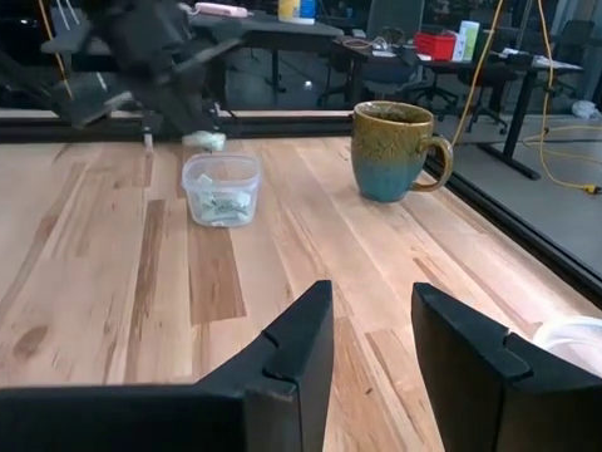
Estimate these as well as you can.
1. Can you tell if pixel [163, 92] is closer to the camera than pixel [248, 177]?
Yes
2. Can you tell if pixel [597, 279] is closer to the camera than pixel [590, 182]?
Yes
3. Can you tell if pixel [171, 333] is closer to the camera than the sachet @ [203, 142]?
Yes
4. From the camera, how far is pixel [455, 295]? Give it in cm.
37.1
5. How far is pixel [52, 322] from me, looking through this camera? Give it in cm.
32.7
